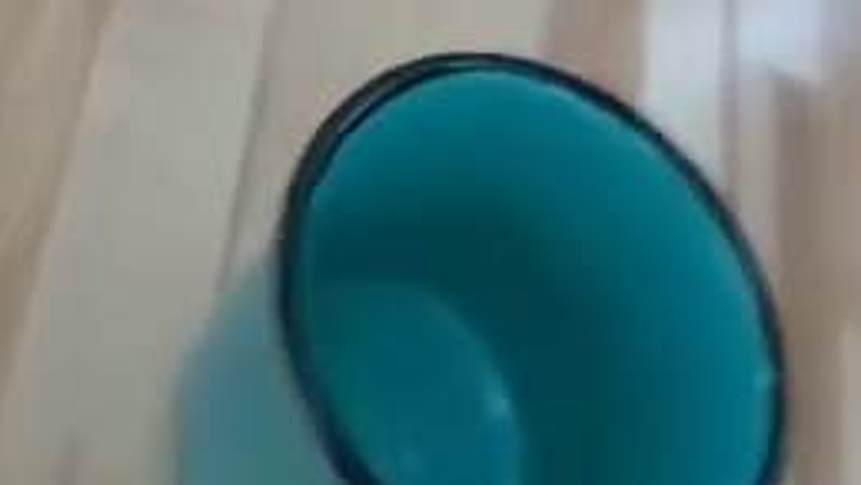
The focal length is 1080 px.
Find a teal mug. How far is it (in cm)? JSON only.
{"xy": [483, 387], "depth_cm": 29.6}
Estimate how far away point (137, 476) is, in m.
0.255
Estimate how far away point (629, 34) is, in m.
0.384
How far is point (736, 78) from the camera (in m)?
0.403
